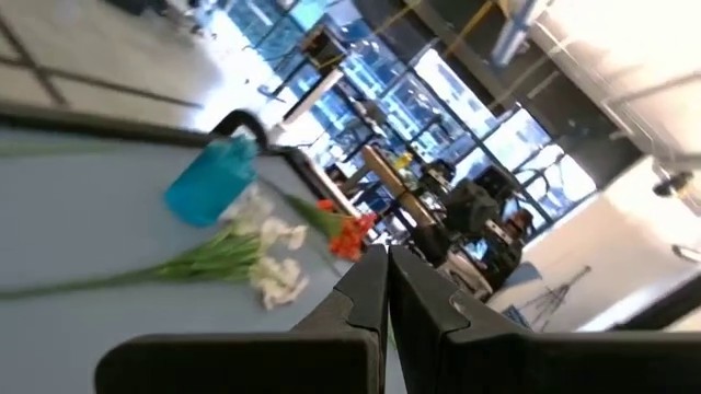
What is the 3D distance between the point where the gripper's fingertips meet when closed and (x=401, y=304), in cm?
2.6

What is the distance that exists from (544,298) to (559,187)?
1304 mm

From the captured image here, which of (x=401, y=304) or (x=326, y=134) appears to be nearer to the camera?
(x=401, y=304)

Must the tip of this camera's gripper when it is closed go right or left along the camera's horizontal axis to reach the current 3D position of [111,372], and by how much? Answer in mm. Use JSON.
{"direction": "left", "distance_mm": 35}

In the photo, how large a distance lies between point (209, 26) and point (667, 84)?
4800mm

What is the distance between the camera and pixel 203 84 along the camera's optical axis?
10.477 feet

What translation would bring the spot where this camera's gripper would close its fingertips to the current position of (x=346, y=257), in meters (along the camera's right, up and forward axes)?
(-0.025, -0.092, 0.580)

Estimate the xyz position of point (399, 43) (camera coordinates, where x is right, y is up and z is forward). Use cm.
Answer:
(52.7, 184.1, 413.0)

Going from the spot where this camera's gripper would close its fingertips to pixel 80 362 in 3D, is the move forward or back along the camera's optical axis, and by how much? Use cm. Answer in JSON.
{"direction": "forward", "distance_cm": 11.2}

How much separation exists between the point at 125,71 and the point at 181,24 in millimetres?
1887

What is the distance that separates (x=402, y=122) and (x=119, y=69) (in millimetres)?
2780

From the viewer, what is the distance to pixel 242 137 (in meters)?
0.408

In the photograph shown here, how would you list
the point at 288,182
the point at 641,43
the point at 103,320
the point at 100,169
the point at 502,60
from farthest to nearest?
the point at 502,60
the point at 641,43
the point at 288,182
the point at 100,169
the point at 103,320

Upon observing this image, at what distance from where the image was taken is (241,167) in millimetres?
408

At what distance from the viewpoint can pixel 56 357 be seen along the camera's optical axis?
0.214 metres

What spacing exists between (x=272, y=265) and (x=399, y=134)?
3.837 m

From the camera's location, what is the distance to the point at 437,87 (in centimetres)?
407.6

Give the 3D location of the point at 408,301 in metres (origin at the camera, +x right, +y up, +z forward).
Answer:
(0.012, -0.022, 0.078)

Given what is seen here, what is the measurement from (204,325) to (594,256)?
4708 mm

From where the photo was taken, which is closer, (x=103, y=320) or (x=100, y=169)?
(x=103, y=320)

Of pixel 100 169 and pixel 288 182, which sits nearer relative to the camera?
pixel 100 169

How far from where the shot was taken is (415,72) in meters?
4.099

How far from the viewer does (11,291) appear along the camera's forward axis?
220 millimetres

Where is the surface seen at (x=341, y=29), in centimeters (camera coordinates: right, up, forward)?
(-15.4, 204.9, 421.2)

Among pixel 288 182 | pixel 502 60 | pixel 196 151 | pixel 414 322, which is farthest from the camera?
pixel 502 60

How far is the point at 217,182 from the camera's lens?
1.292ft

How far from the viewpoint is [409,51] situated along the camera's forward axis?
13.502 feet
